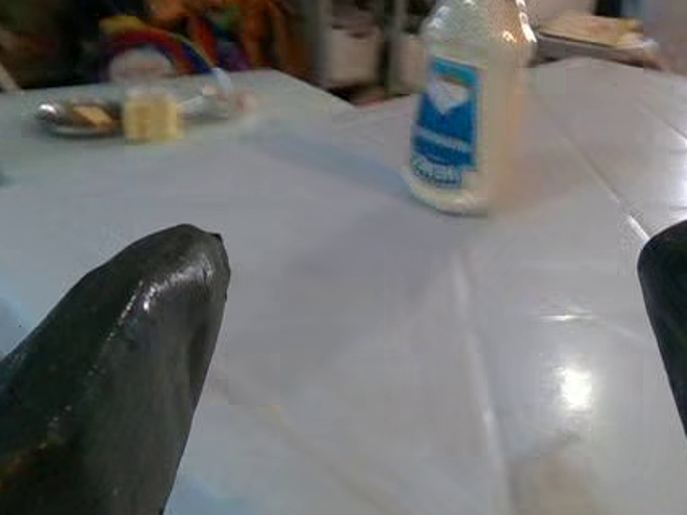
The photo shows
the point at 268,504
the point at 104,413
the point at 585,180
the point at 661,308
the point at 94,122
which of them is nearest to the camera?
the point at 104,413

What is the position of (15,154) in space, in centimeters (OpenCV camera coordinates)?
(-54.4, -17.3, 112.0)

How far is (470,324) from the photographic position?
11.01 inches

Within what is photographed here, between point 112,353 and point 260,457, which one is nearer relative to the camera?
point 112,353

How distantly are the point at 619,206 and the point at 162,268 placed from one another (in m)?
0.367

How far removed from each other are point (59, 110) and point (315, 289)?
112.5 cm

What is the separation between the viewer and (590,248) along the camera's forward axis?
34.7 cm

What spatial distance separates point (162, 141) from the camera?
121.4 cm

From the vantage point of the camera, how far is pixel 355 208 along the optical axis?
14.62 inches

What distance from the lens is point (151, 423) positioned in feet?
0.251

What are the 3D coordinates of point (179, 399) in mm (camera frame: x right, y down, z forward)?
(-20, 17, 85)

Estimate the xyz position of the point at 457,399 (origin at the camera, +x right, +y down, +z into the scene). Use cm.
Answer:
(4.1, 5.1, 23.8)

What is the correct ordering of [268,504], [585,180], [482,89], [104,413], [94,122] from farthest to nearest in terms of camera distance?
[94,122] > [585,180] > [482,89] > [268,504] > [104,413]

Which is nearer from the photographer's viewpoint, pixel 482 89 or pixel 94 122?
pixel 482 89

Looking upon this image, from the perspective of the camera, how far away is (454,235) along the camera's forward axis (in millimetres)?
351

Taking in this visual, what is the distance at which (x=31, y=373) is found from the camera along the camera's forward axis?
67 mm

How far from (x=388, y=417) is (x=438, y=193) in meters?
0.159

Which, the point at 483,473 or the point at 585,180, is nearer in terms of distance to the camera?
the point at 483,473

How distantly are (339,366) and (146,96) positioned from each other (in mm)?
1063

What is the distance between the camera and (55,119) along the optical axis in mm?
1222

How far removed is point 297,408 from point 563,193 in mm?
253

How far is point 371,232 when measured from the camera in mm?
348

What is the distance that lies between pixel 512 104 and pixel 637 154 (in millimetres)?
211
